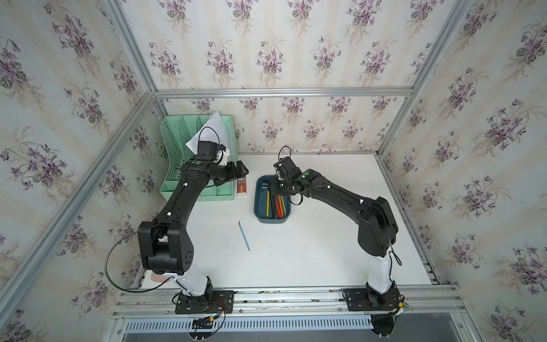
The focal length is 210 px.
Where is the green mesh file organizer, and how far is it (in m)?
(177, 130), 0.975 m
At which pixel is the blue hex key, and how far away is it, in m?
(242, 232), 0.924 m
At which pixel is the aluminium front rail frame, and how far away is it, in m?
(329, 303), 0.745 m
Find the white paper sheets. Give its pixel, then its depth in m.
(214, 130), 0.755 m
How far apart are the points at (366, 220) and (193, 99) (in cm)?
92.8
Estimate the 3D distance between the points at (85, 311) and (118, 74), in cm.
79.1
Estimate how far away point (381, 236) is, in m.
0.51
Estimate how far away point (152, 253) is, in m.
0.45
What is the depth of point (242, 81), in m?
0.95
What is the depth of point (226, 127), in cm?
106.6
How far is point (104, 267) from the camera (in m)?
0.38
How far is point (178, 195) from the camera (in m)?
0.52
